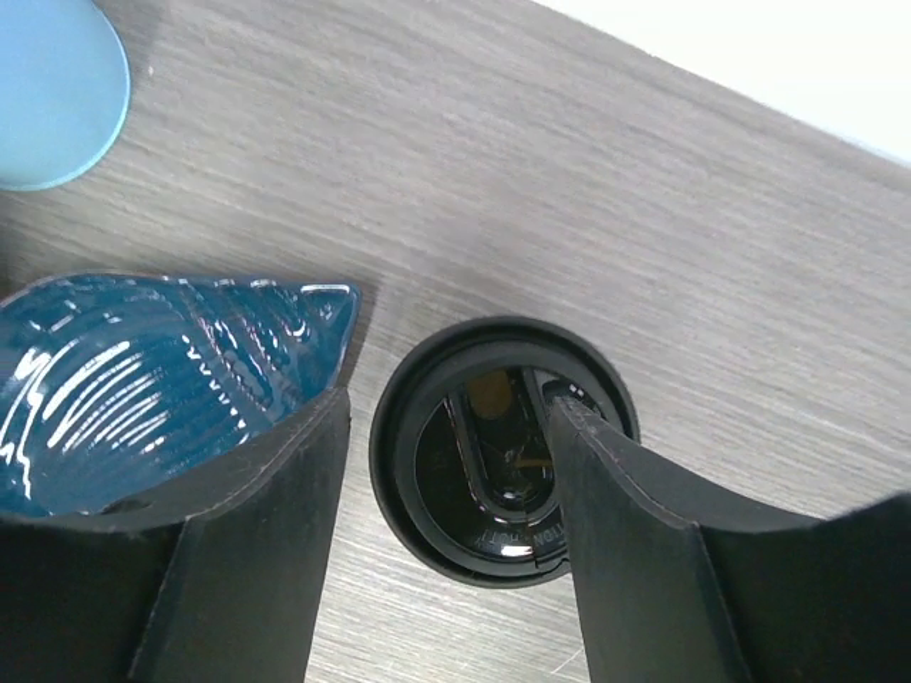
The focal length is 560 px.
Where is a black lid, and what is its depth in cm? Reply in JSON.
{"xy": [460, 454], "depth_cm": 17.9}
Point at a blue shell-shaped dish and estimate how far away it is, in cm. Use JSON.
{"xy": [137, 377], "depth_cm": 25.8}
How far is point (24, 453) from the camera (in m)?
0.256
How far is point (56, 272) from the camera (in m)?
0.273
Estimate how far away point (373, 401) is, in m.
0.285
